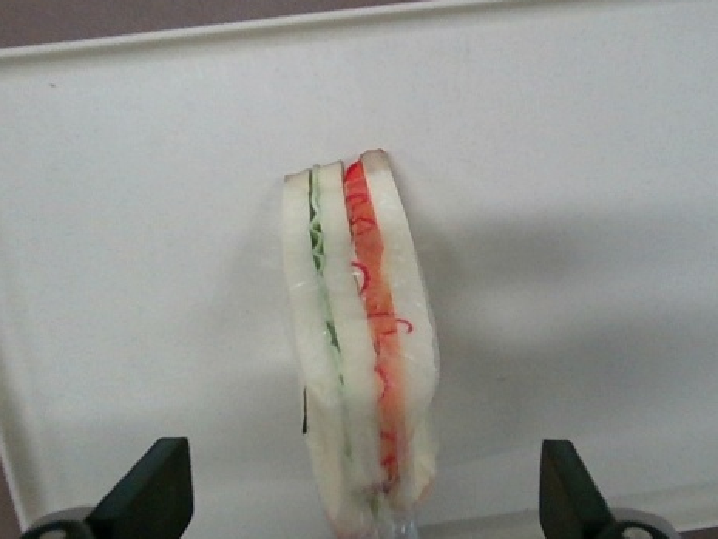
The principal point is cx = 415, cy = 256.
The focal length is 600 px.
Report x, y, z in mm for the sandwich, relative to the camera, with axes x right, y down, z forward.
(-18, 35, 210)
